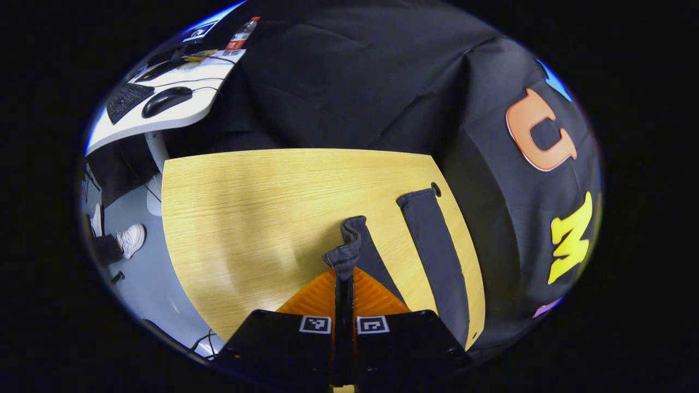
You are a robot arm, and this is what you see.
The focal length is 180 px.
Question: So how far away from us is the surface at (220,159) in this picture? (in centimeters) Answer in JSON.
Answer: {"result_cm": 18.1}

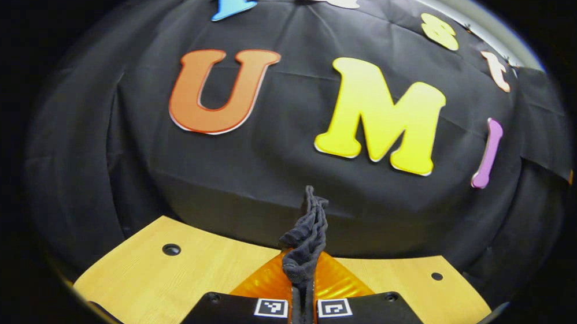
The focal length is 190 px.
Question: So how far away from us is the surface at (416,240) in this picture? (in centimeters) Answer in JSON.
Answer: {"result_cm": 48.7}

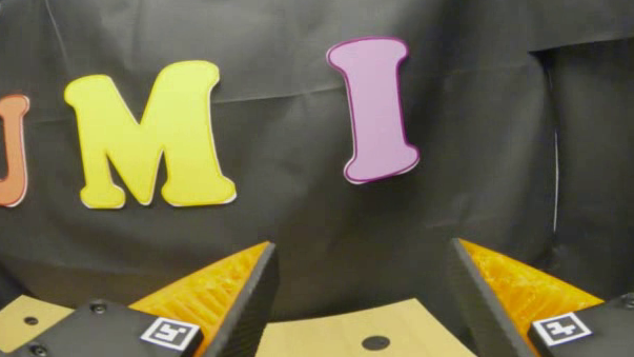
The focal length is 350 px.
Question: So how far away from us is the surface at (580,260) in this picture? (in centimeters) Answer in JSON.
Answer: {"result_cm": 67.7}

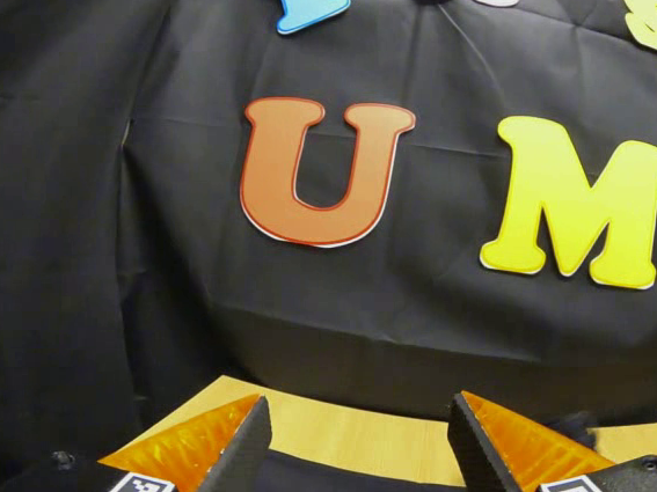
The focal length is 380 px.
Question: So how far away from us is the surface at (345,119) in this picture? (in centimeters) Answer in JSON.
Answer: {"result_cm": 62.6}

